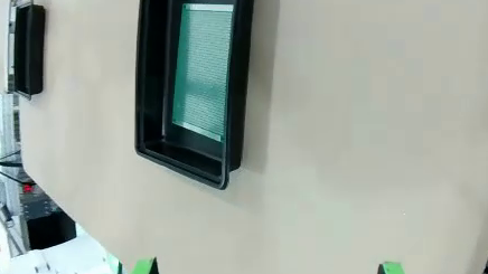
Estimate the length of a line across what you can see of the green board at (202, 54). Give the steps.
Real span: about 11.9 cm
Edge pixels: (197, 132), (206, 4)
Span in pixels = sqrt((206 - 197)^2 + (132 - 4)^2) = 128 px
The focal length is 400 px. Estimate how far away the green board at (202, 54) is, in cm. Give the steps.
Distance = focal length * real span / span in pixels = 400 * 11.9 / 128 = 37.2 cm
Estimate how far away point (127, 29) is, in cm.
44.2
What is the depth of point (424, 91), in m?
0.23
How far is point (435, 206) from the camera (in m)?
0.23
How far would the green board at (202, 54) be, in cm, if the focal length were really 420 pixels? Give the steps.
Distance = focal length * real span / span in pixels = 420 * 11.9 / 128 = 39.0 cm
